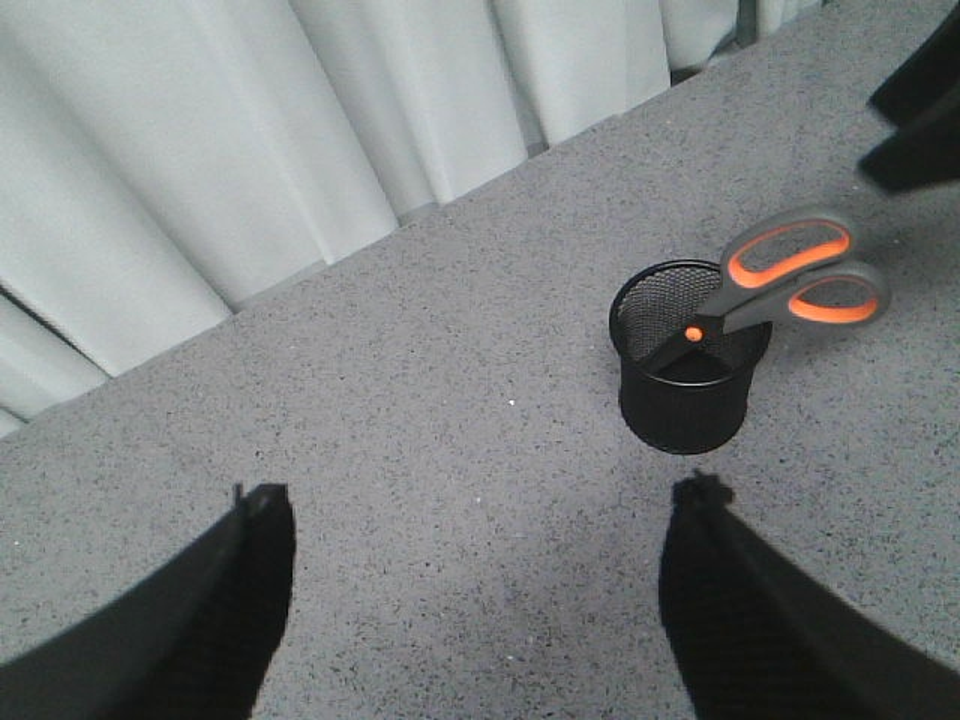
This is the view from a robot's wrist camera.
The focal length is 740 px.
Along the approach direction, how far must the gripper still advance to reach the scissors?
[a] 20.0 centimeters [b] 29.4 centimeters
b
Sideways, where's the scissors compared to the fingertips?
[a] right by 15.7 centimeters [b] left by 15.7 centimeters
a
